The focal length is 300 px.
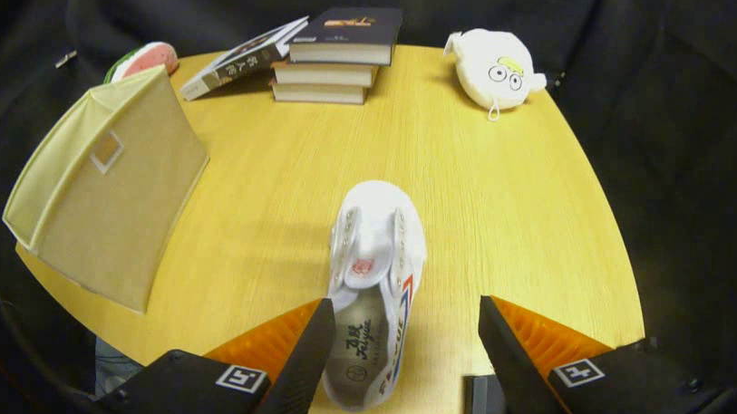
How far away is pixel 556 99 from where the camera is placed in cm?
87.2

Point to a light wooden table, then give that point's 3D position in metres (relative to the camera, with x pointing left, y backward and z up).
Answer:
(328, 150), at (0.056, -0.400, 0.087)

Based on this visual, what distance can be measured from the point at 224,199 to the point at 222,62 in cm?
32.7

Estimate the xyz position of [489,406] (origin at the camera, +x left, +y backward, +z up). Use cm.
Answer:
(-9.7, -18.8, -20.7)

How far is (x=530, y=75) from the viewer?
0.406 metres

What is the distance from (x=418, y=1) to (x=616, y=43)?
608mm

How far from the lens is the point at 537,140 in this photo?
0.414 meters

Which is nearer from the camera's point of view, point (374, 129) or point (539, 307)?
point (539, 307)

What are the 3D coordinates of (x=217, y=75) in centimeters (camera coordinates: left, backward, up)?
(28.8, -44.5, 26.6)

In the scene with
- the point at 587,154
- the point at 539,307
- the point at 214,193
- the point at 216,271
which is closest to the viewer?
the point at 539,307

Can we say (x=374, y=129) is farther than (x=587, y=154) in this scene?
No

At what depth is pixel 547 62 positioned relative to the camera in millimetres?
746

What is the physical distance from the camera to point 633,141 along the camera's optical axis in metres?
0.574

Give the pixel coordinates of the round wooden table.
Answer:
(509, 214)

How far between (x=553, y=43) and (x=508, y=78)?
1.924ft

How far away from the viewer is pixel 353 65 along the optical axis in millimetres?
400

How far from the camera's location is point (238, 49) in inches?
19.69

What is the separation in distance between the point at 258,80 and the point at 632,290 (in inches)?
29.59

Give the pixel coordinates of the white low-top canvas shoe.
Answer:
(373, 285)

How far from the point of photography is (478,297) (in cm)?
26.9
